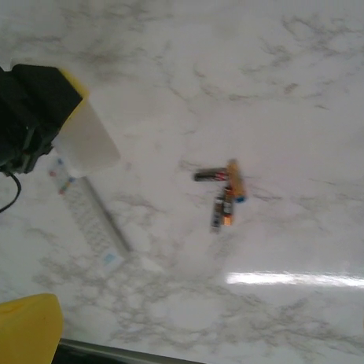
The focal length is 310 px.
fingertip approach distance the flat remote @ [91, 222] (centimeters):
29.8
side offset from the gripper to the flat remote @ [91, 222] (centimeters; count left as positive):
+16.9
